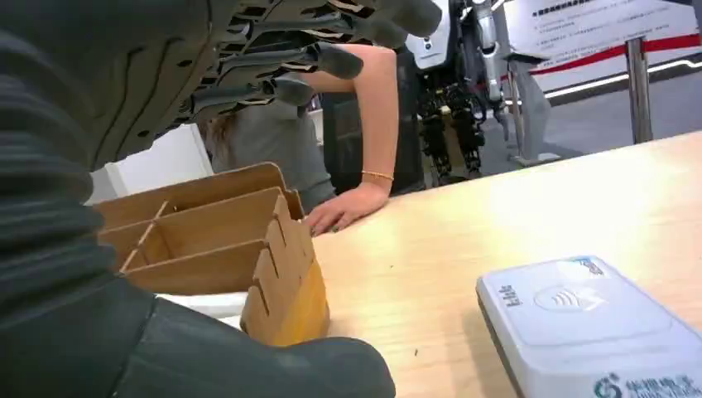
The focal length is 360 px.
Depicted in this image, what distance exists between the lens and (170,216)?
248 millimetres

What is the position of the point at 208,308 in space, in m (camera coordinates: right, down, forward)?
(-0.077, 0.057, 0.194)

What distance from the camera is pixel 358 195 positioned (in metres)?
0.560

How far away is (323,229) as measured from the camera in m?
0.536

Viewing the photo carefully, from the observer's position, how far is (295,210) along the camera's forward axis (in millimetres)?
268

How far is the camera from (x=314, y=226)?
537 mm

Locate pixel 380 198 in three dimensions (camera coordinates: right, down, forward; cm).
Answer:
(4.7, -0.6, 56.8)

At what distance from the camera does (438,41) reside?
5.897 ft

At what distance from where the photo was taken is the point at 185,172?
0.569 m

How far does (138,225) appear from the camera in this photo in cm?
24.8

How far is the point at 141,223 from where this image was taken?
249mm
